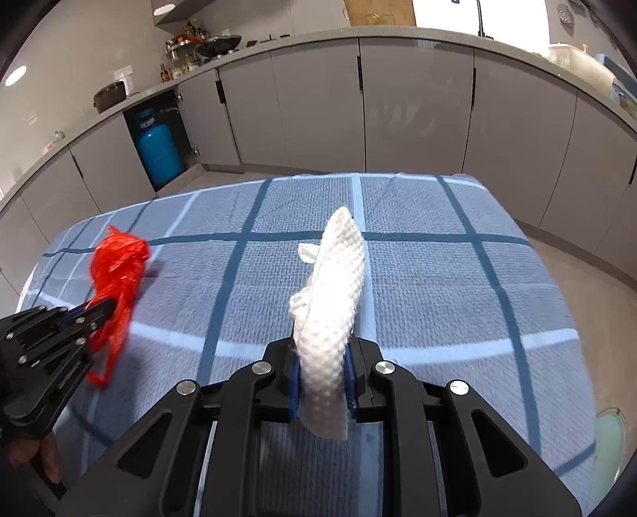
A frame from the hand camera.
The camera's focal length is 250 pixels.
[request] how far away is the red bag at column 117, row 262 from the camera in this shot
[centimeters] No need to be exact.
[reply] 15 centimeters.
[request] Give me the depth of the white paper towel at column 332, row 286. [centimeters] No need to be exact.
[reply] 11 centimeters.
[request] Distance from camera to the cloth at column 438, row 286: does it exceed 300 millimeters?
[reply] Nope.
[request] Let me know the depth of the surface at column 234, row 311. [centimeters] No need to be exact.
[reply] 17 centimeters.
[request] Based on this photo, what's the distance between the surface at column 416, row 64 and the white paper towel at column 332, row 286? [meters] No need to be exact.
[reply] 0.93 meters.
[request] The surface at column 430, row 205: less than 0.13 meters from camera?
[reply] Nope.
